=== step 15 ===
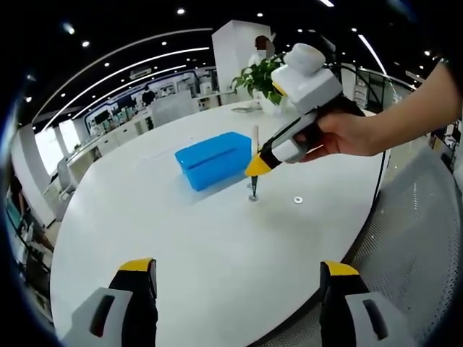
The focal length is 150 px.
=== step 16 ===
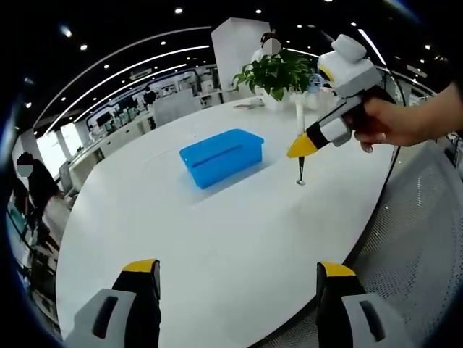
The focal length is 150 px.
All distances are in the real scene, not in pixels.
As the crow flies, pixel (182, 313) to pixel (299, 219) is 8.3 inches.
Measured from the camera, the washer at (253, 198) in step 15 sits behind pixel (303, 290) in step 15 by 5.1 inches.
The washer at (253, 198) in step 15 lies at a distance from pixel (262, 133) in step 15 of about 12.4 inches.
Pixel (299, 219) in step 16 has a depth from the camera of 8.5 inches.
